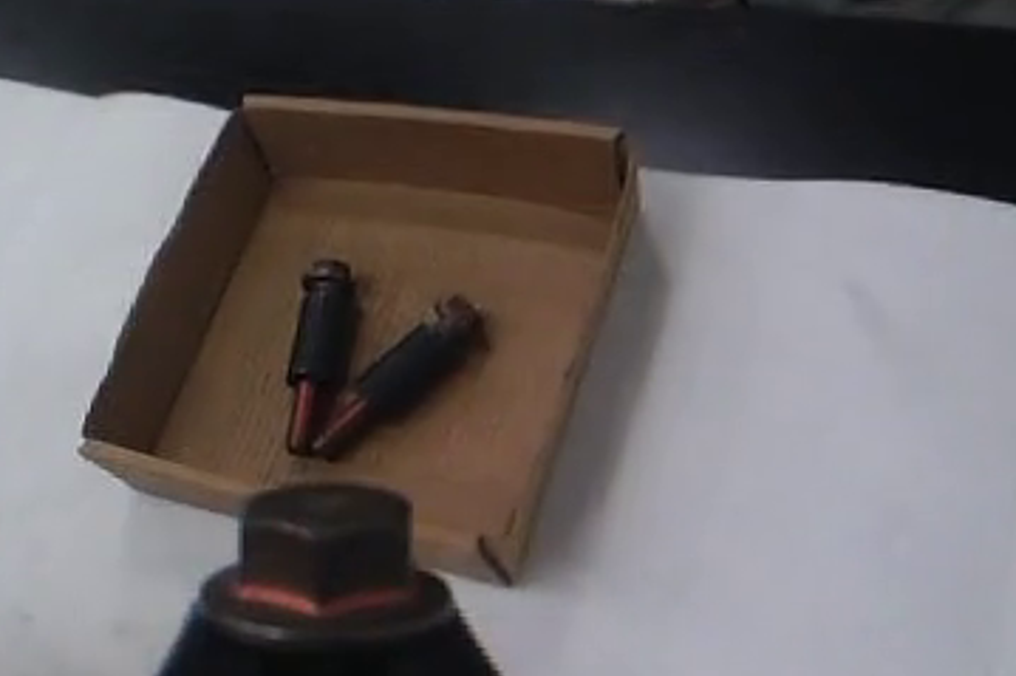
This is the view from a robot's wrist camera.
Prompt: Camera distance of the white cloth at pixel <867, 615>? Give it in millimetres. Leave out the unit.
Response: 403

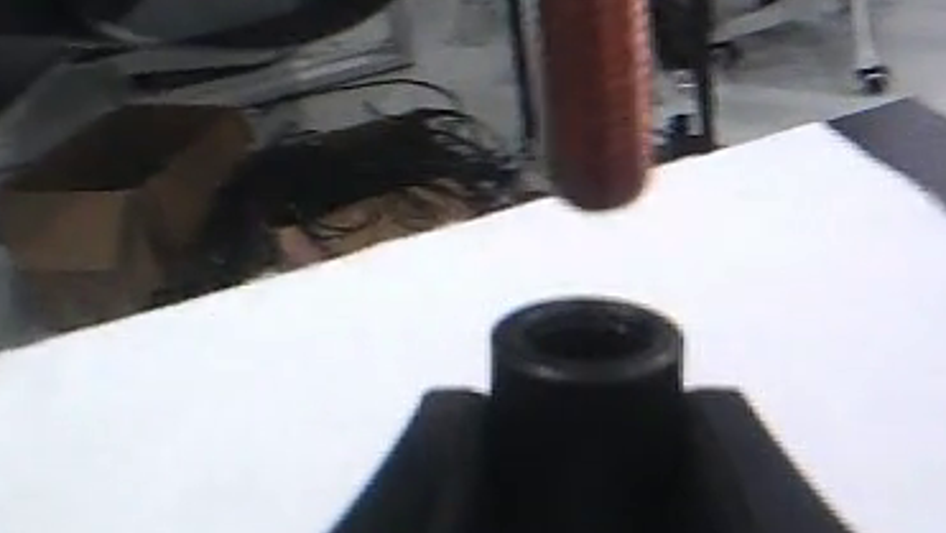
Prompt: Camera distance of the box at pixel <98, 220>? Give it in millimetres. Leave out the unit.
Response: 1934

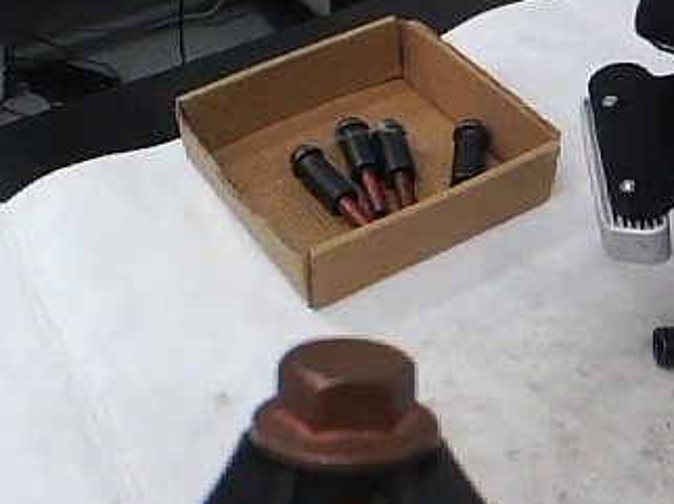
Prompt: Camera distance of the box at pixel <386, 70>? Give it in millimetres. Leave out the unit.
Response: 639

